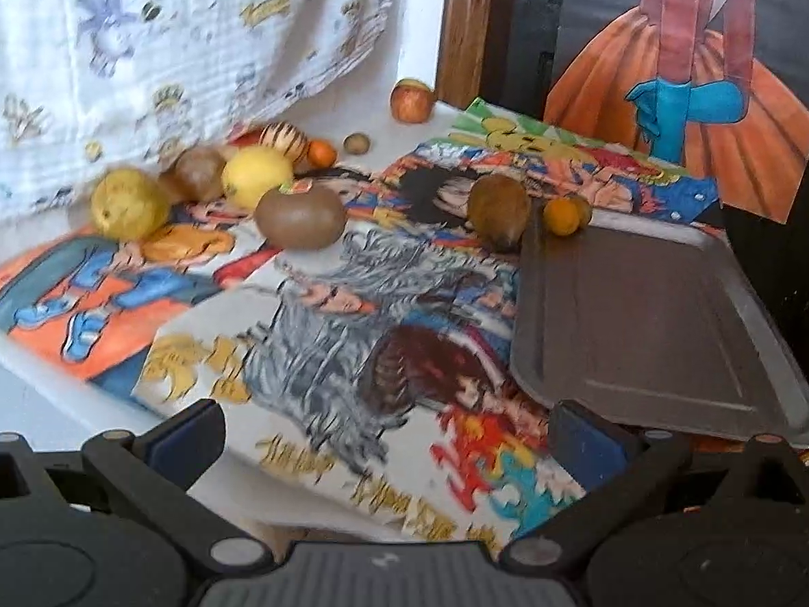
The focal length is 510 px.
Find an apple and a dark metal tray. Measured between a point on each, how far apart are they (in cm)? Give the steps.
Apple: at (410, 101), depth ≈ 69.7 cm
Dark metal tray: at (649, 340), depth ≈ 29.5 cm
Difference across the image ≈ 32.4 cm
Depth difference = 69.7 - 29.5 = 40.2 cm
Distance = √(difference across the image² + depth difference²) = √(32.4² + 40.2²) = 51.6 cm
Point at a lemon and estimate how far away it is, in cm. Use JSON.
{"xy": [254, 175], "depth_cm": 37.5}
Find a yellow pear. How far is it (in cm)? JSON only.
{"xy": [128, 205], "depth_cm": 30.7}
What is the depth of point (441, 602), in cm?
4.9
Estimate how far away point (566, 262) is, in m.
0.379
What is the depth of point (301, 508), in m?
0.167
